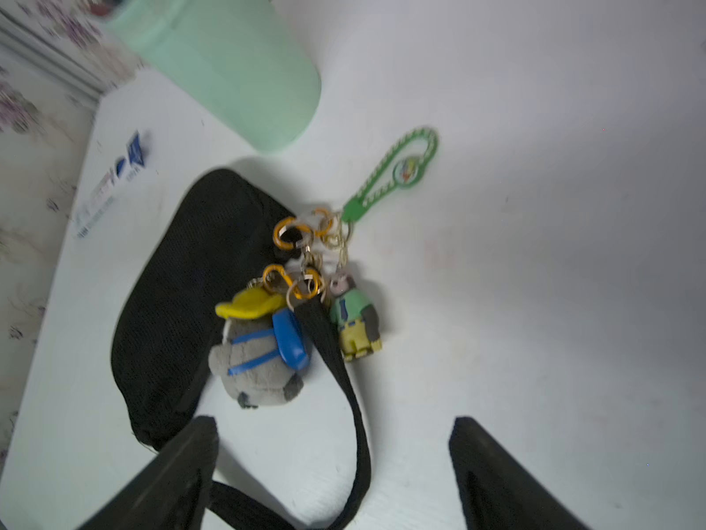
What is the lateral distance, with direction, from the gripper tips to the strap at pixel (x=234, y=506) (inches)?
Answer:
2.9 inches left
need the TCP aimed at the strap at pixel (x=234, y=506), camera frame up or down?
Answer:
down
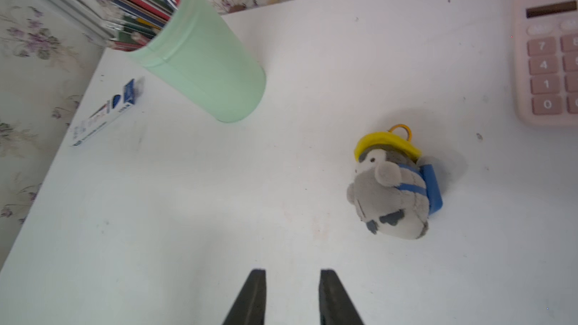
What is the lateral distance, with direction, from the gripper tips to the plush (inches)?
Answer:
3.2 inches right
